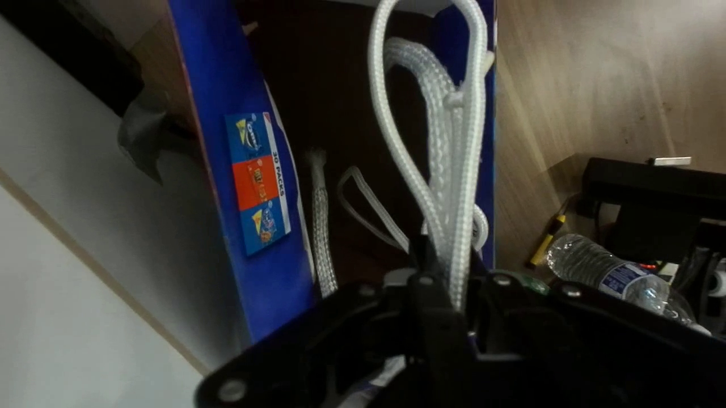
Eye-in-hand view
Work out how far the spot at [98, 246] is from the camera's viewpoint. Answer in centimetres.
It's 23 centimetres away.

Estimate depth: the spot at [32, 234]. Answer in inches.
Roughly 8 inches from the viewpoint.

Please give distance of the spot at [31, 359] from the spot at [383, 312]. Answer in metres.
Around 0.14 metres, point to point.

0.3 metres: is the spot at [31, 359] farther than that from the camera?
No

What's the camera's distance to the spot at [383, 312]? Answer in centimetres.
I'd estimate 12 centimetres.

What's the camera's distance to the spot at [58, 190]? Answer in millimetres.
226 millimetres or so.

